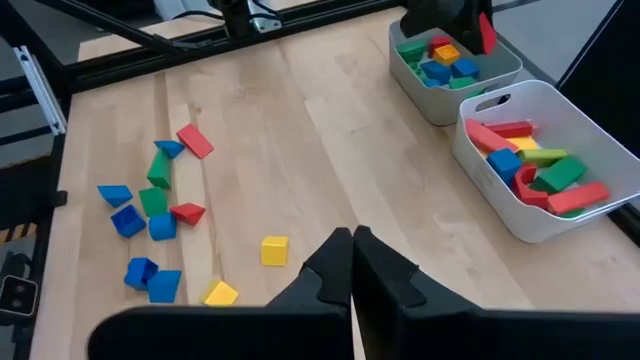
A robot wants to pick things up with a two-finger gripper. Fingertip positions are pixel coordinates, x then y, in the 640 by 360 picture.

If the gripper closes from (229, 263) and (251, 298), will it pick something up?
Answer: No

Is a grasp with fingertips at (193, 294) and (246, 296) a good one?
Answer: No

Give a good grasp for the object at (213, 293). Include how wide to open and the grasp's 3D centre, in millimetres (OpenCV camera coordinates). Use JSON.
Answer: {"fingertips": [[213, 281], [228, 310]], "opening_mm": 42, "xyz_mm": [-123, 137, 392]}

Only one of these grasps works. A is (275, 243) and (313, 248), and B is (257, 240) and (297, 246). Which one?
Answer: B

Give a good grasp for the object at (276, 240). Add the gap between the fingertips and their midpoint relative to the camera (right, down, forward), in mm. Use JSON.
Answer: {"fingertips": [[256, 246], [296, 252]], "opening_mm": 54, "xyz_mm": [-60, 87, 421]}

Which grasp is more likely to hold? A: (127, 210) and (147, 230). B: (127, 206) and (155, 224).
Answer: A

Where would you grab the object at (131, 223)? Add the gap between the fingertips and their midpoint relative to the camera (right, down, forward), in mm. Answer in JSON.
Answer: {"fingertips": [[117, 239], [150, 214]], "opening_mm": 52, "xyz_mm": [-265, 62, 454]}

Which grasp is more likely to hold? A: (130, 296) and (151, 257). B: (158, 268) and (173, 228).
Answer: A

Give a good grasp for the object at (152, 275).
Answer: [[131, 309], [167, 249]]

